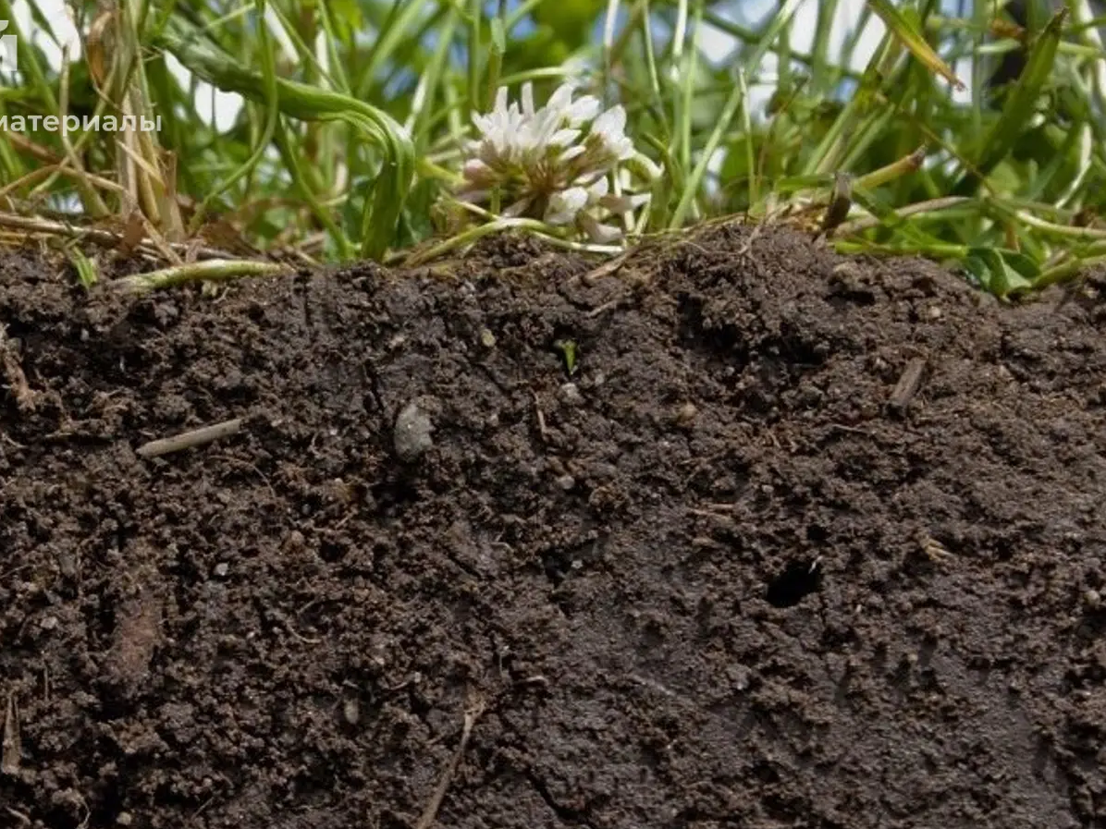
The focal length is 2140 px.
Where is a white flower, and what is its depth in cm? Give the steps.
Location: (552, 160)
Edges: (467, 147), (648, 165)
Span in pixels = sqrt((648 - 467)^2 + (165 - 147)^2) = 182 px
Physical span: about 2.2 cm
Distance = focal length * physical span / span in pixels = 2140 * 2.2 / 182 = 25.9 cm
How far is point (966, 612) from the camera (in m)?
0.229
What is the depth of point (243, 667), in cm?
23.0
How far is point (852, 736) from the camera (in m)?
0.226
